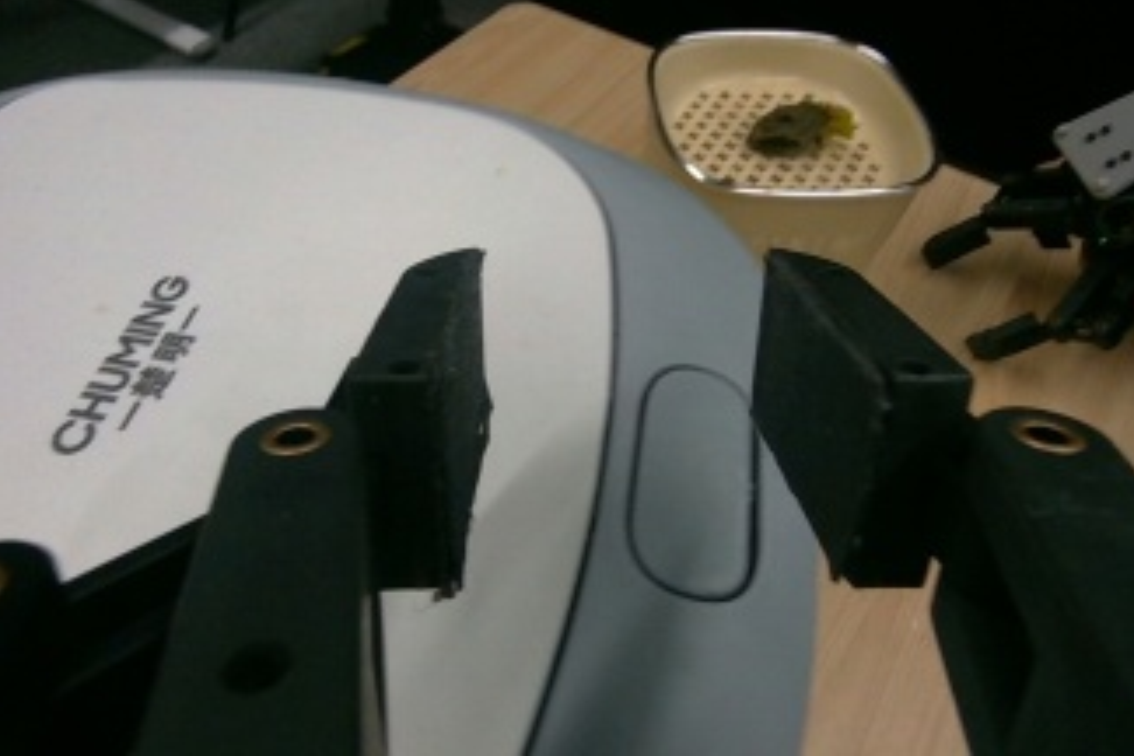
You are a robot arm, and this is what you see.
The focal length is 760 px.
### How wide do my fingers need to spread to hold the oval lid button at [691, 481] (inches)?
approximately 0.8 inches

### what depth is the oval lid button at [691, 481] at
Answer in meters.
approximately 0.122 meters

